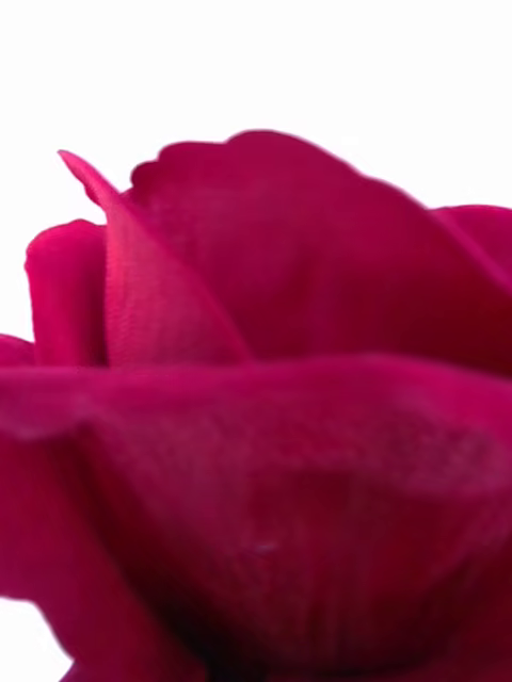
Question: Camera distance of point (239, 1), in mm?
Answer: Around 179 mm

